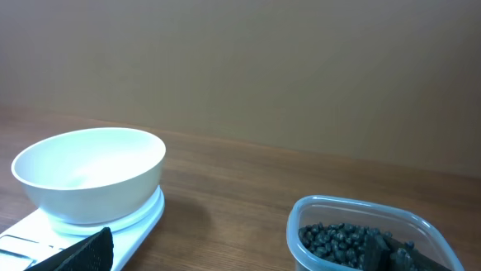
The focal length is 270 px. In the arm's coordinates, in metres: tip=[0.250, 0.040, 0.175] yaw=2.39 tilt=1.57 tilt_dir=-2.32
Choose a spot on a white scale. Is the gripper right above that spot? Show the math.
White scale: pixel (41, 235)
Spot straight below the gripper: below the image
Error right in the image ~ -0.222 m
Error up in the image ~ 0.162 m
Image right, in the arm's axes = (cos(yaw), sin(yaw)) = (cos(2.39), sin(2.39)) = (-0.731, 0.683)
Image up, in the arm's axes = (-sin(yaw), cos(yaw)) = (-0.683, -0.731)
Move = error right * image right + error up * image up = -0.222 * (-0.731, 0.683) + 0.162 * (-0.683, -0.731) = (0.052, -0.270) m
Target = tip + move = (0.250, 0.040) + (0.052, -0.270) = (0.302, -0.230) m
Distance to move = sqrt(0.052**2 + (-0.270)**2) = 0.275 m
Lined up (within 0.02 m)? 0.275 >= 0.02, so no
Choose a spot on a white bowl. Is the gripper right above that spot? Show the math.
White bowl: pixel (87, 173)
Spot straight below the gripper: below the image
Error right in the image ~ -0.220 m
Error up in the image ~ 0.264 m
Image right, in the arm's axes = (cos(yaw), sin(yaw)) = (cos(2.39), sin(2.39)) = (-0.731, 0.683)
Image up, in the arm's axes = (-sin(yaw), cos(yaw)) = (-0.683, -0.731)
Move = error right * image right + error up * image up = -0.220 * (-0.731, 0.683) + 0.264 * (-0.683, -0.731) = (-0.019, -0.343) m
Target = tip + move = (0.250, 0.040) + (-0.019, -0.343) = (0.231, -0.303) m
Distance to move = sqrt((-0.019)**2 + (-0.343)**2) = 0.344 m
Lined up (within 0.02 m)? 0.344 >= 0.02, so no
